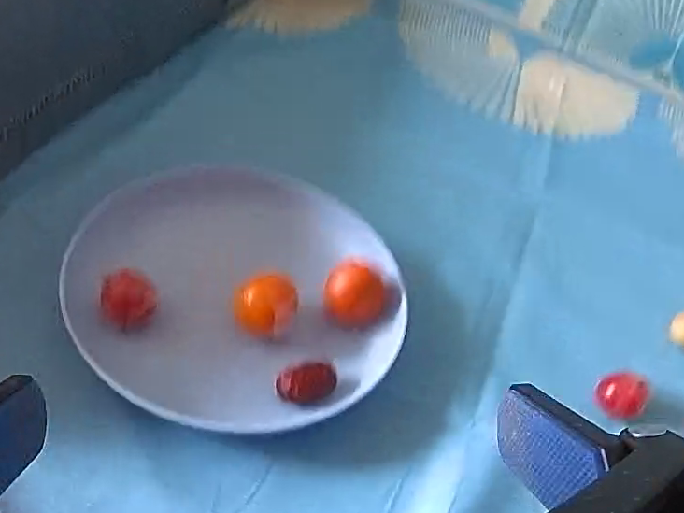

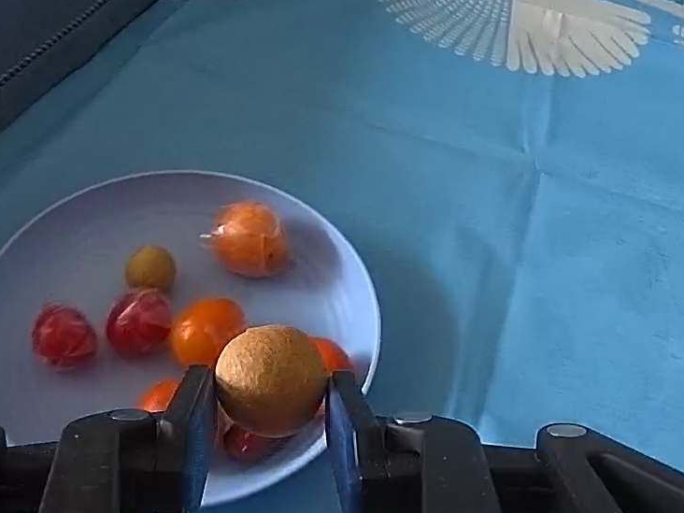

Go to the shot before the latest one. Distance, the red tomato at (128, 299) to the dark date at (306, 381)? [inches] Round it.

4 in

